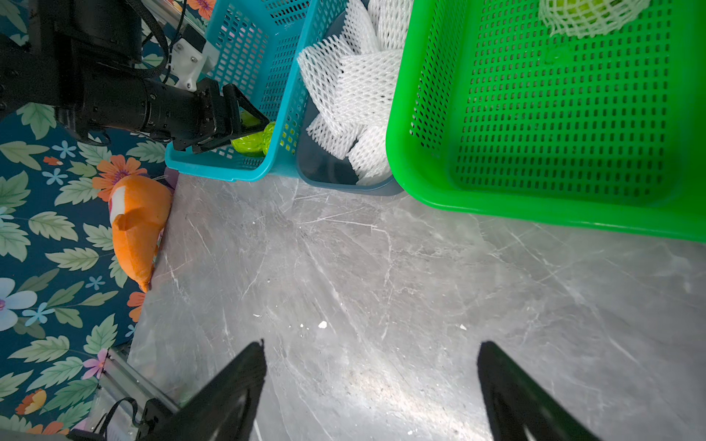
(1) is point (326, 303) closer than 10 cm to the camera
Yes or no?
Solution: no
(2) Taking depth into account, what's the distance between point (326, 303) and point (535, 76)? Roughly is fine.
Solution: 36 cm
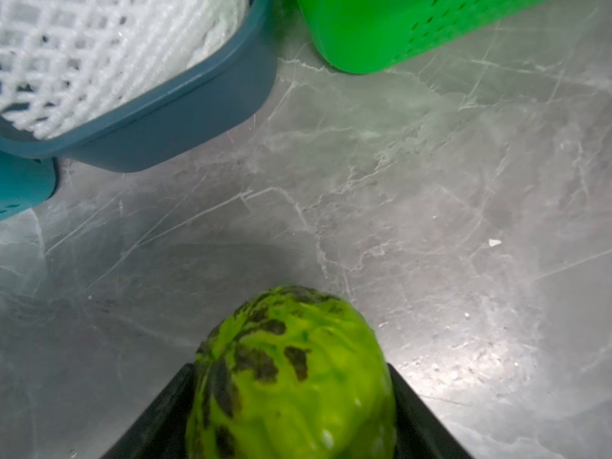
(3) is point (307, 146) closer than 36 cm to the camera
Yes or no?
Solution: yes
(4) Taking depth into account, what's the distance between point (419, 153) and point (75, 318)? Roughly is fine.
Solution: 25 cm
